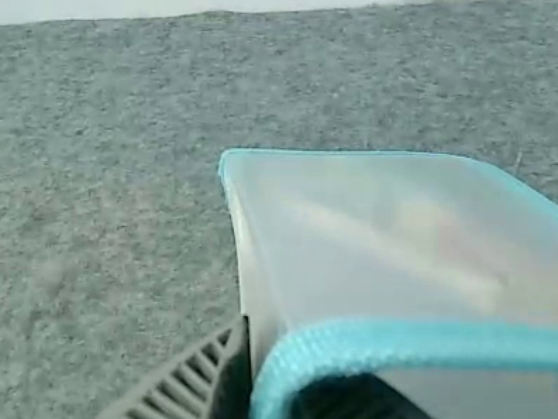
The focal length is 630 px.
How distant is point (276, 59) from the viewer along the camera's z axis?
0.435 m

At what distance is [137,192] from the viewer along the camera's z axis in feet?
1.120

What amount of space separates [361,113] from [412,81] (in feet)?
0.160

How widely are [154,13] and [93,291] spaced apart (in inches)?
10.86

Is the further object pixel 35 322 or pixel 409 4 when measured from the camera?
pixel 409 4

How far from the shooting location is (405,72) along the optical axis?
41.7 cm

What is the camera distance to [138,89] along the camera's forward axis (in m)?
0.412

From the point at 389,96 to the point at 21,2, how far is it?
0.286m

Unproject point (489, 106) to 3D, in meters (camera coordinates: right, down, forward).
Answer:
(0.129, -0.063, 0.384)

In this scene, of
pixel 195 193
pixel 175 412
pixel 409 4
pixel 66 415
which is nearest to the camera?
pixel 175 412

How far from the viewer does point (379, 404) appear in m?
0.108

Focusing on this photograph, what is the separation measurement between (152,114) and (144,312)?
0.152 meters

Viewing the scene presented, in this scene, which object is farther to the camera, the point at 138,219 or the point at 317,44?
the point at 317,44

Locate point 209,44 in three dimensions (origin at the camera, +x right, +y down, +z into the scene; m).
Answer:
(-0.048, -0.114, 0.448)

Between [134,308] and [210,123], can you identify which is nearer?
[134,308]

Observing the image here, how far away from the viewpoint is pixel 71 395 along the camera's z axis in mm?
254

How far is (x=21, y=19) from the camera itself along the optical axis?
499mm

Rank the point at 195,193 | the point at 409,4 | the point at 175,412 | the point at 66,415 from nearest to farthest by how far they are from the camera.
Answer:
1. the point at 175,412
2. the point at 66,415
3. the point at 195,193
4. the point at 409,4

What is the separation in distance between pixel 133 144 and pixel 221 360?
0.270 m

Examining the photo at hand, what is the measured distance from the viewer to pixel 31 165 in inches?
14.32

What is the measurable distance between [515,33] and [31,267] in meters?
0.342

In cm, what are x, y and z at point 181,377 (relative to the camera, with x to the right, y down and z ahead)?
(-1.7, 3.0, 11.4)

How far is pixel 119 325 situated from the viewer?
278mm
